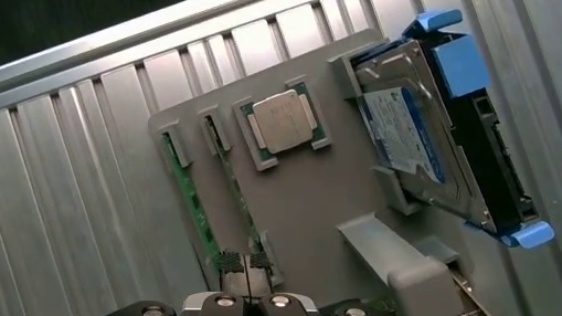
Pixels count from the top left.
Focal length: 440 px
(1) How much distance separates the camera from the square silver processor at (283,124)? Tell me briefly.
Solution: Around 13.6 inches.
(2) Teleop here, how wide is the square silver processor at (283,124) so I can set the jaws? Tell me briefly.
Solution: Close to 1.9 inches.
(3) How far from the camera would you say the blue-white label at (391,114) is? Tell me briefly.
Solution: Roughly 11.1 inches from the viewpoint.
